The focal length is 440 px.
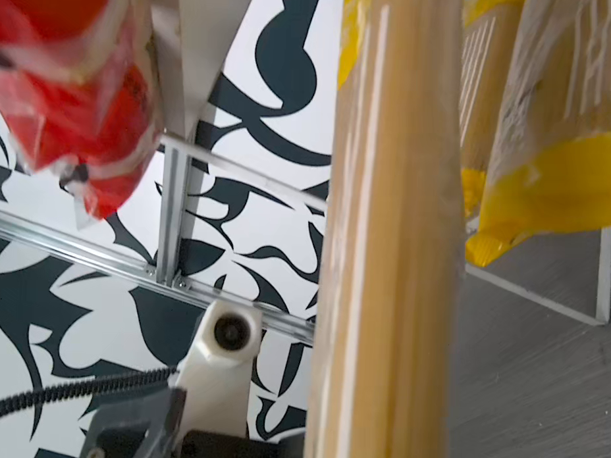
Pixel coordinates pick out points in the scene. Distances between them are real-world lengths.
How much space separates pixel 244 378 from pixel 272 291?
64.3 centimetres

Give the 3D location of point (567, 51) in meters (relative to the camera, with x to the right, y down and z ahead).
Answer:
(0.094, -0.059, 0.147)

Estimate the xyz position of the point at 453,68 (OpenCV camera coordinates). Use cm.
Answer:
(2.4, -2.4, 7.0)

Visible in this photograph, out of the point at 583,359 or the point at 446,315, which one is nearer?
the point at 446,315

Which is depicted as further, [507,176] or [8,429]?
[8,429]

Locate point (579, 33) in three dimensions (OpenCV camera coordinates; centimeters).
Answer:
(9.7, -6.5, 14.5)

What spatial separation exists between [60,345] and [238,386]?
0.699m

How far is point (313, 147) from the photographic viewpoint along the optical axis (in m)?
0.612

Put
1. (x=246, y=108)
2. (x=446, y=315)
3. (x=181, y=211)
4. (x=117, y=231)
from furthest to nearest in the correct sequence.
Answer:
1. (x=117, y=231)
2. (x=181, y=211)
3. (x=246, y=108)
4. (x=446, y=315)

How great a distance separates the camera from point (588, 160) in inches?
4.80

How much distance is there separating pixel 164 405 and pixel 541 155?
6.25 inches

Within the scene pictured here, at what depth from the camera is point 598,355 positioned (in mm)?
308

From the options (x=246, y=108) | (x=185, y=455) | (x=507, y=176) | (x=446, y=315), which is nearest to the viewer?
(x=446, y=315)

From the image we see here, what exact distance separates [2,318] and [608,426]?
2.962 ft

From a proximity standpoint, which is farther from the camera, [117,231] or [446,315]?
[117,231]

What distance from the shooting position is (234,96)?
0.584 meters

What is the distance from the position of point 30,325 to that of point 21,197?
8.14 inches

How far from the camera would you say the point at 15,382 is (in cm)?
79.2

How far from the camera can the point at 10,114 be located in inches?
5.67

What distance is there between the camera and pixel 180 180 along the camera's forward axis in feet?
2.219

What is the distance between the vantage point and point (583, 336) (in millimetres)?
326

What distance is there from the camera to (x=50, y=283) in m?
0.887

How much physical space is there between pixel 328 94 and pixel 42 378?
0.651m
